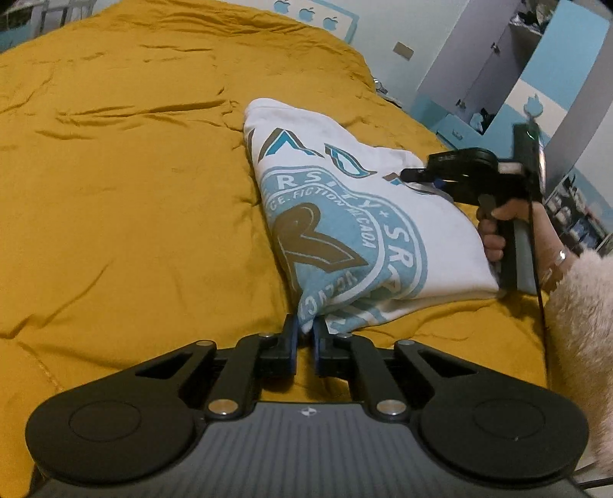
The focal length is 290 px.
What's the depth to the mustard bedspread at (115, 192)? Measure in meters.
Answer:
Around 0.189 m.
Tell me if point (149, 253) is beyond 0.1 m from the camera. Answer yes or no.
Answer:
Yes.
Find the depth of point (513, 202). Measure in meters.
Answer:
Around 0.248 m.
